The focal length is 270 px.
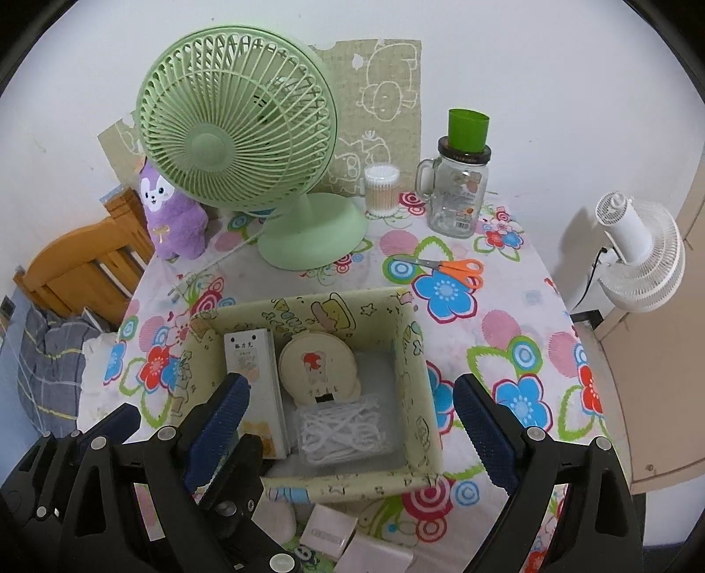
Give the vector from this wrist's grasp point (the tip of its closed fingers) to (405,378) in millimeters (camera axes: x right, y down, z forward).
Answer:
(42, 23, 73)

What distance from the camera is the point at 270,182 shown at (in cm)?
23.4

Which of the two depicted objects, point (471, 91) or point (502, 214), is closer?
point (471, 91)

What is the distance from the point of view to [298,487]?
142mm

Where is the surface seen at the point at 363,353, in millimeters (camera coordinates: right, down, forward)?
(13, 54, 283)

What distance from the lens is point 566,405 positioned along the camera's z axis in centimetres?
22.1

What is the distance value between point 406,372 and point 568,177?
610mm

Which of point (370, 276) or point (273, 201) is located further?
point (370, 276)

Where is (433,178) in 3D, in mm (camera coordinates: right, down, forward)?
(120, -179, 351)

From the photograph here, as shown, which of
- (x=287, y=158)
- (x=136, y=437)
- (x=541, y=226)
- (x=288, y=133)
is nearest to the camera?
(x=288, y=133)

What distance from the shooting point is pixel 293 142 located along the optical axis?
0.20 meters

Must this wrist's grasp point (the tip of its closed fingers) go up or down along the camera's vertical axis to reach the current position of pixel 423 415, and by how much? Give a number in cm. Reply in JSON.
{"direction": "down", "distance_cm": 3.9}

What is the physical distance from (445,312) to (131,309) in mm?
517

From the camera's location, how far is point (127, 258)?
518mm

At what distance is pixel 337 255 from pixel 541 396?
324 millimetres

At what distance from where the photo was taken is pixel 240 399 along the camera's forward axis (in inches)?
4.01

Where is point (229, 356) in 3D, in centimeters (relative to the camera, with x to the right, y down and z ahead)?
(-11.2, 5.0, 23.0)

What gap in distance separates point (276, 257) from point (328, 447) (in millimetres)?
277

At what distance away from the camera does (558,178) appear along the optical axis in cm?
42.9

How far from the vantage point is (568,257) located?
63.0cm

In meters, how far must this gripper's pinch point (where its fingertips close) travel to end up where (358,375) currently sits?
0.12

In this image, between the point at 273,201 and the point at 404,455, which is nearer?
the point at 404,455

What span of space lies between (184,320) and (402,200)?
41.1 cm

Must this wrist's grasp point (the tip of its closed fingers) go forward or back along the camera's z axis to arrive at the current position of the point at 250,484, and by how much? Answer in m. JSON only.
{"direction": "back", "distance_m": 0.050}

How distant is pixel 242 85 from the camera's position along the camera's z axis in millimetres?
142

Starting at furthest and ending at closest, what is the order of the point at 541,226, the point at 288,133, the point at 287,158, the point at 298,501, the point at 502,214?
the point at 541,226
the point at 502,214
the point at 287,158
the point at 288,133
the point at 298,501

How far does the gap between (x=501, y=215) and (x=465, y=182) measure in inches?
6.37
